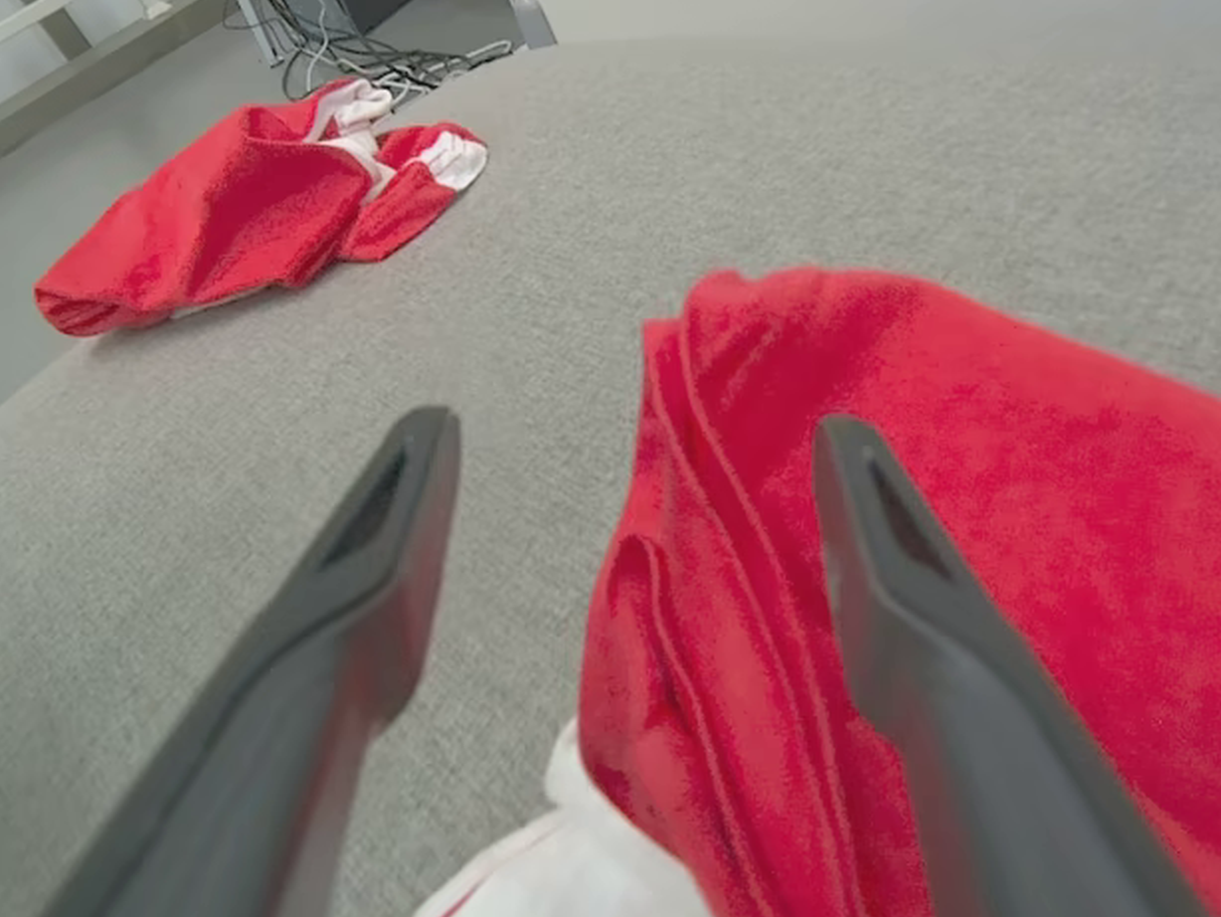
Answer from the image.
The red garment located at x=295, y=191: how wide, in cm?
Approx. 6.9 cm.
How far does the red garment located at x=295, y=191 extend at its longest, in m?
Approx. 0.182 m.
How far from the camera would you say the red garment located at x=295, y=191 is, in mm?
Approx. 387 mm.
